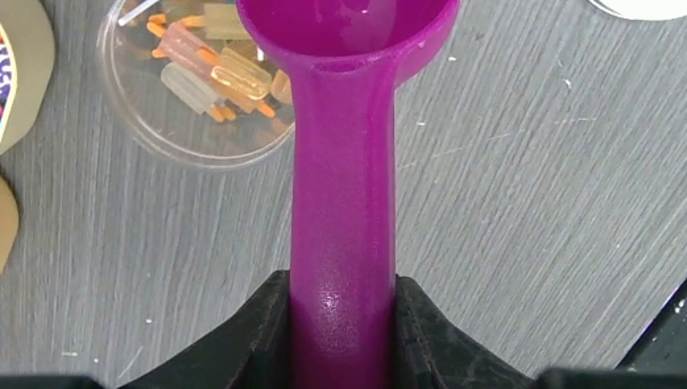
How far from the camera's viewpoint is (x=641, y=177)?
11.35 inches

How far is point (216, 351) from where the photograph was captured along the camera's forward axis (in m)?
0.090

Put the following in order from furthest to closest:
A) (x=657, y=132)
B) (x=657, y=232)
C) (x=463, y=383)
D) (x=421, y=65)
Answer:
(x=657, y=232) > (x=657, y=132) > (x=421, y=65) > (x=463, y=383)

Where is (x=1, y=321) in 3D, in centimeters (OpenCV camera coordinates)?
(-22.0, 8.2, 36.3)

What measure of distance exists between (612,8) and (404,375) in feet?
0.696

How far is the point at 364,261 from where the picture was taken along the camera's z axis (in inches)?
4.57

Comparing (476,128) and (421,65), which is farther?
(476,128)

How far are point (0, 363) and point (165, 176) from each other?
0.659 feet

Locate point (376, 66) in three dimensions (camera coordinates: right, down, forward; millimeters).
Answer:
(7, -28, 127)

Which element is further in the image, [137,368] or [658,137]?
[137,368]

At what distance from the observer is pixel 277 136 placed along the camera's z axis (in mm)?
291

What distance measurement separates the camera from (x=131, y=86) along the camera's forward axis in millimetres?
282

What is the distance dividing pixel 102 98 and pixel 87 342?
172mm

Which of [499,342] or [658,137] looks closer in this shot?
[658,137]

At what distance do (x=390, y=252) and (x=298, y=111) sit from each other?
0.124 feet

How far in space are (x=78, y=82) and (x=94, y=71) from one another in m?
0.011

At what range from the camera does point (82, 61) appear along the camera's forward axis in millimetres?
278

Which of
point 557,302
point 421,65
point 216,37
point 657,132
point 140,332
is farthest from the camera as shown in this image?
point 140,332

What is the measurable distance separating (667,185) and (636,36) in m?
0.082

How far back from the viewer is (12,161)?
307mm

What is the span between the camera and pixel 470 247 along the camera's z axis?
31.4 centimetres

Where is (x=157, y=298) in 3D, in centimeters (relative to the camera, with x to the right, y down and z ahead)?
(-11.3, 6.4, 34.6)

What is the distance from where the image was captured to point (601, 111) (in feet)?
0.897
